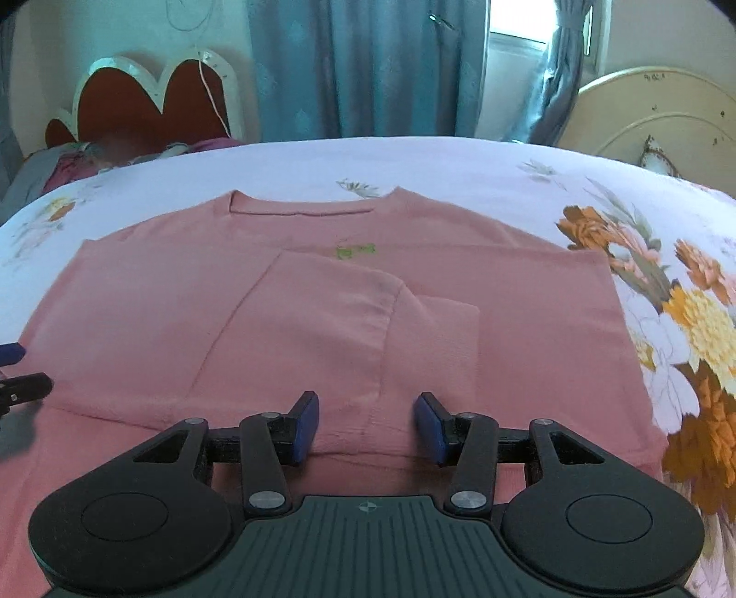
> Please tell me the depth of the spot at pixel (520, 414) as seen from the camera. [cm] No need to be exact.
about 16 cm
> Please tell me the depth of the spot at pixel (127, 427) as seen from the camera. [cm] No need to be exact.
about 15 cm
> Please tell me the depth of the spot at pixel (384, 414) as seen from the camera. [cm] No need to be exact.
about 16 cm
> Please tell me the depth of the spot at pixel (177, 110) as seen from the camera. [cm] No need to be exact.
about 110 cm
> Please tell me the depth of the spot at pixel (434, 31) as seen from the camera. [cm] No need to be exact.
about 82 cm
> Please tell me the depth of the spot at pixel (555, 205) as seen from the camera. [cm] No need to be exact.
about 31 cm
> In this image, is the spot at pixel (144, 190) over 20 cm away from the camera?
yes
